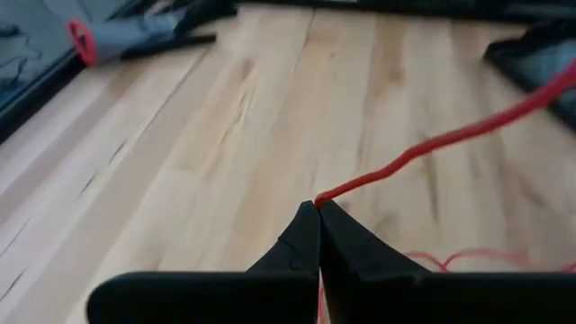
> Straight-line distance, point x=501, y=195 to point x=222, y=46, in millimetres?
364
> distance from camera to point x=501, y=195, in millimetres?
244
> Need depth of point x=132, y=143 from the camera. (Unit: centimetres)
29.6
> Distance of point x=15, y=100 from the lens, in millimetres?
319
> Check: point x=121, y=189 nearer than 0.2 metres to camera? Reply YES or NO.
NO
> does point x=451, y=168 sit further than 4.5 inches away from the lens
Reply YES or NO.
YES
